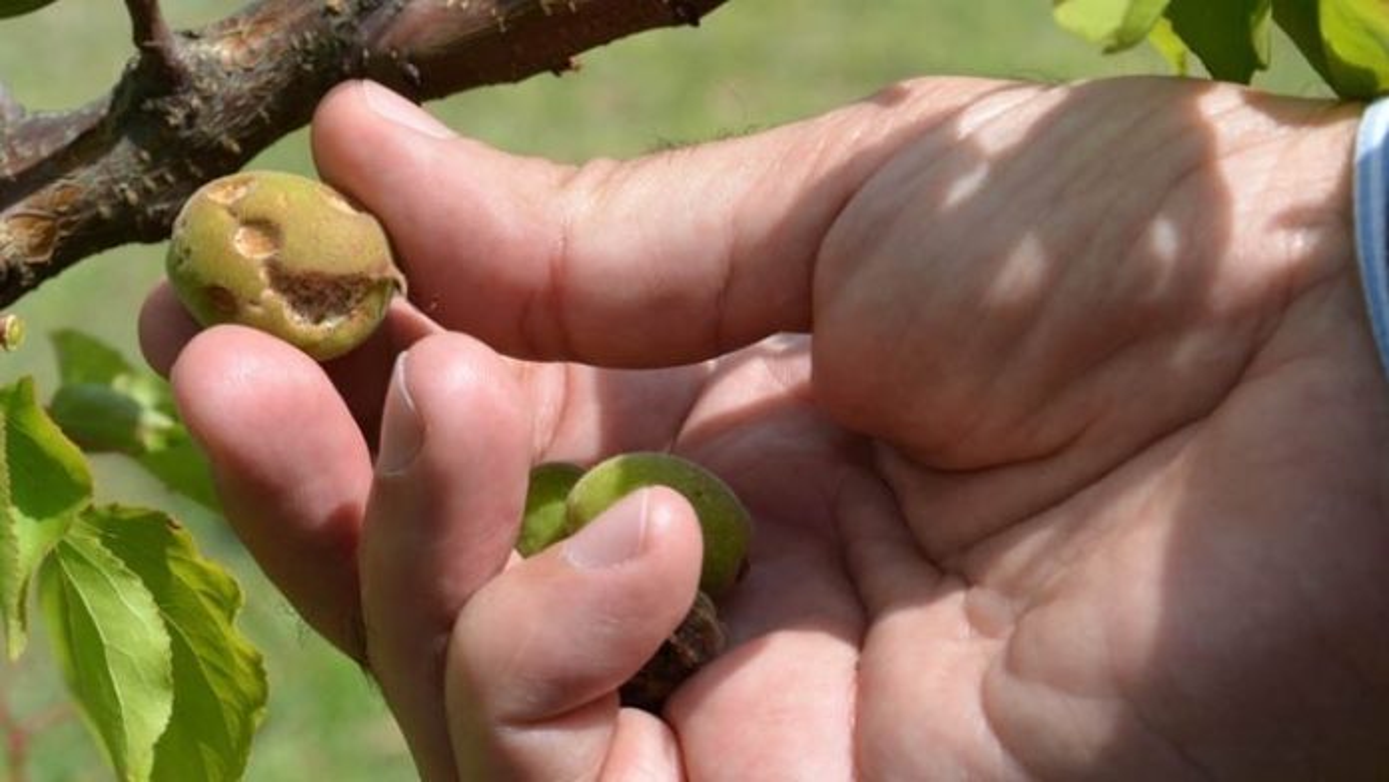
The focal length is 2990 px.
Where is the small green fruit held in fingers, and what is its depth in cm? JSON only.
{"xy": [282, 262], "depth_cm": 32.6}
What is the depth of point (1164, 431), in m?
0.321
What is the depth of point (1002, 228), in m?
0.332
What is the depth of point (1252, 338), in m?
0.316
